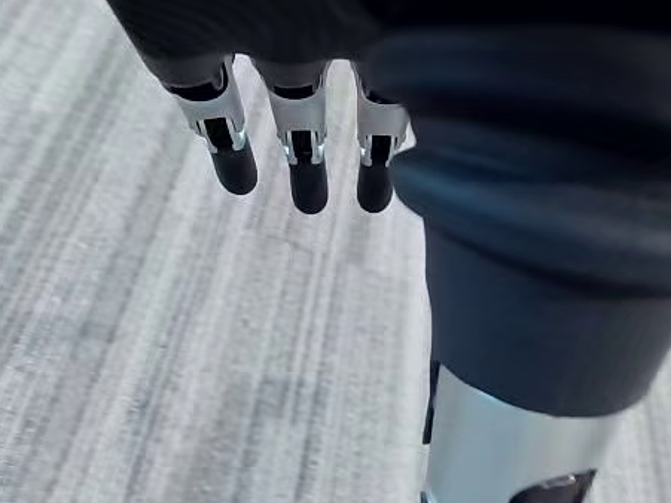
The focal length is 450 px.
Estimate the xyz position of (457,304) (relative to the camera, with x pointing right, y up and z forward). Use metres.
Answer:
(0.018, -0.008, 0.064)

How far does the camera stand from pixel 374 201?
175 millimetres

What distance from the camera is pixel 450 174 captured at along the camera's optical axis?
61mm

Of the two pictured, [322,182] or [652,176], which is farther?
[322,182]

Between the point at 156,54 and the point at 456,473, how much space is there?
0.325 feet

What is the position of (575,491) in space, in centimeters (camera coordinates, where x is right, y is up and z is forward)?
(4.4, -4.5, 7.7)

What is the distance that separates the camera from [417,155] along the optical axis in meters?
0.066

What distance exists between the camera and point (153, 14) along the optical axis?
0.265ft

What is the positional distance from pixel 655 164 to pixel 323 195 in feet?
0.475

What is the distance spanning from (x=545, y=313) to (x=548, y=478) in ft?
0.118

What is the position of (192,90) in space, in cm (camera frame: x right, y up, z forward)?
(-3.7, 4.2, 12.6)

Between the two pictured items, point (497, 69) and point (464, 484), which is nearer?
point (497, 69)

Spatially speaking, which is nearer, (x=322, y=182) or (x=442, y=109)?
(x=442, y=109)

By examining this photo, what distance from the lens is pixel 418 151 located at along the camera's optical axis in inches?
2.59

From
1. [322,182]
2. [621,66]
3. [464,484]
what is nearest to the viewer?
[621,66]

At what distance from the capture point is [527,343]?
0.060 m

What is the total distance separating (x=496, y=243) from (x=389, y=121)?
0.285 ft

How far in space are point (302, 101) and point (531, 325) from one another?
0.336ft

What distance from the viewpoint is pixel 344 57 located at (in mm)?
78

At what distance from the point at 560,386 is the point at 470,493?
0.113ft

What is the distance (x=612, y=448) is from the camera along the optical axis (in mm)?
419

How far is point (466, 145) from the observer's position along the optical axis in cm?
5.9

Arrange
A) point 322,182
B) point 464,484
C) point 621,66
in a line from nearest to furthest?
point 621,66, point 464,484, point 322,182
